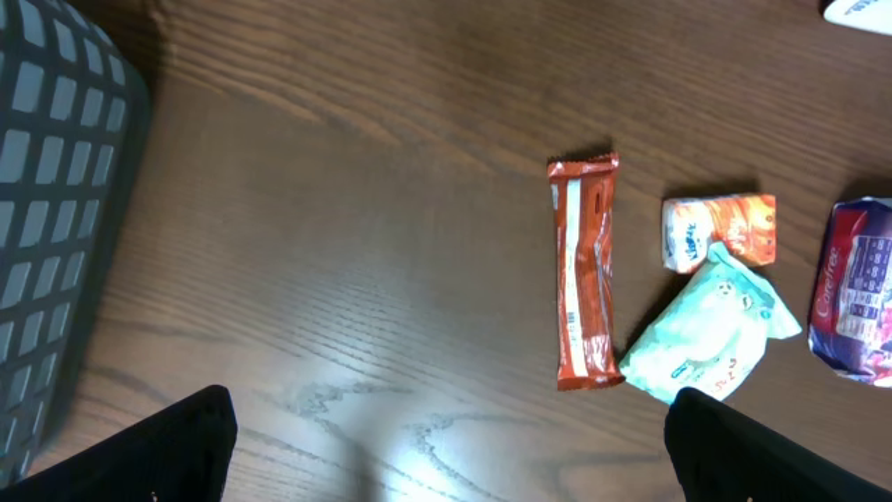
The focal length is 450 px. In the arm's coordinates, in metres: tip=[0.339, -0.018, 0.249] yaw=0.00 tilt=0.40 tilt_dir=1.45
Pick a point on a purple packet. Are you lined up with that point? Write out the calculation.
Purple packet: at (850, 328)
Spot straight below the gripper: (430, 274)
Gap right in the picture ≈ 0.300 m
Gap up in the picture ≈ -0.031 m
Picture right, in the arm's axes = (cos(yaw), sin(yaw)) = (cos(0.00), sin(0.00)) = (1.000, 0.000)
Picture up, in the arm's axes = (-sin(yaw), cos(yaw)) = (0.000, 1.000)
Move = gap right * picture right + gap up * picture up = 0.300 * (1.000, 0.000) + (-0.031) * (0.000, 1.000) = (0.300, -0.031) m
Goal = tip + move = (0.339, -0.018) + (0.300, -0.031) = (0.639, -0.049) m
Length of the move = sqrt(0.300^2 + (-0.031)^2) = 0.302 m
Lined up (within 0.02 m)? 0.302 >= 0.02, so no
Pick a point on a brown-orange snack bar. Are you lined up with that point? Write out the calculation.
Brown-orange snack bar: at (583, 180)
Spot straight below the gripper: (430, 274)
Gap right in the picture ≈ 0.113 m
Gap up in the picture ≈ 0.073 m
Picture right, in the arm's axes = (cos(yaw), sin(yaw)) = (cos(0.00), sin(0.00)) = (1.000, 0.000)
Picture up, in the arm's axes = (-sin(yaw), cos(yaw)) = (0.000, 1.000)
Move = gap right * picture right + gap up * picture up = 0.113 * (1.000, 0.000) + 0.073 * (0.000, 1.000) = (0.113, 0.073) m
Goal = tip + move = (0.339, -0.018) + (0.113, 0.073) = (0.452, 0.055) m
Length of the move = sqrt(0.113^2 + 0.073^2) = 0.135 m
Lined up (within 0.02 m)? 0.135 >= 0.02, so no
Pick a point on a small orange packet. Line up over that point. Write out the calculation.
Small orange packet: at (732, 221)
Spot straight below the gripper: (430, 274)
Gap right in the picture ≈ 0.218 m
Gap up in the picture ≈ 0.044 m
Picture right, in the arm's axes = (cos(yaw), sin(yaw)) = (cos(0.00), sin(0.00)) = (1.000, 0.000)
Picture up, in the arm's axes = (-sin(yaw), cos(yaw)) = (0.000, 1.000)
Move = gap right * picture right + gap up * picture up = 0.218 * (1.000, 0.000) + 0.044 * (0.000, 1.000) = (0.218, 0.044) m
Goal = tip + move = (0.339, -0.018) + (0.218, 0.044) = (0.557, 0.026) m
Length of the move = sqrt(0.218^2 + 0.044^2) = 0.222 m
Lined up before the move (within 0.02 m)? 0.222 >= 0.02, so no
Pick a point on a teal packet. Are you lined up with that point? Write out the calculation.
Teal packet: at (698, 350)
Spot straight below the gripper: (430, 274)
Gap right in the picture ≈ 0.195 m
Gap up in the picture ≈ -0.050 m
Picture right, in the arm's axes = (cos(yaw), sin(yaw)) = (cos(0.00), sin(0.00)) = (1.000, 0.000)
Picture up, in the arm's axes = (-sin(yaw), cos(yaw)) = (0.000, 1.000)
Move = gap right * picture right + gap up * picture up = 0.195 * (1.000, 0.000) + (-0.050) * (0.000, 1.000) = (0.195, -0.050) m
Goal = tip + move = (0.339, -0.018) + (0.195, -0.050) = (0.534, -0.068) m
Length of the move = sqrt(0.195^2 + (-0.050)^2) = 0.201 m
Lined up (within 0.02 m)? 0.201 >= 0.02, so no
